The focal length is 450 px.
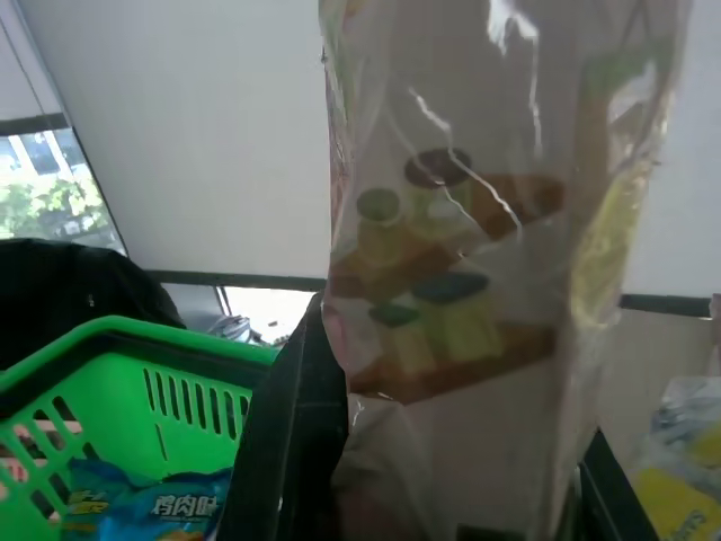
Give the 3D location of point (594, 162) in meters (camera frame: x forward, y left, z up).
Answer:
(0.066, -0.035, 0.016)

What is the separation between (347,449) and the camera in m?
0.06

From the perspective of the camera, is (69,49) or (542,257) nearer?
(542,257)

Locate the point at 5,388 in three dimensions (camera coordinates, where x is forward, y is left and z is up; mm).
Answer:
(295, 240, -79)

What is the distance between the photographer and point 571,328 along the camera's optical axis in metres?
0.07

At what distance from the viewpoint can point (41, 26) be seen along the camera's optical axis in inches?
31.93

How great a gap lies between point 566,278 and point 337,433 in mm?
42

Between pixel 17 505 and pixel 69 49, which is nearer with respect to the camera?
pixel 17 505

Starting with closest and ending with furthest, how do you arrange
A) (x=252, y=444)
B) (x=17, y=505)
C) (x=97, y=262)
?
(x=252, y=444), (x=17, y=505), (x=97, y=262)

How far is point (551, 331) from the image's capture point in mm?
69

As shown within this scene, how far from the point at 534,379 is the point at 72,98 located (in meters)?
1.04

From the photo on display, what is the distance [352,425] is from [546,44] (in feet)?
0.20

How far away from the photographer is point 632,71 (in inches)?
2.47

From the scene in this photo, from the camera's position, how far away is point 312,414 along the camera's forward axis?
6.2 cm

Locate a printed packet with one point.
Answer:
(134,502)

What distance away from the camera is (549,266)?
0.07m

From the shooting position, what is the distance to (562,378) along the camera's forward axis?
0.225ft

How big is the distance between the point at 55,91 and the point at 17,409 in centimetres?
83.2
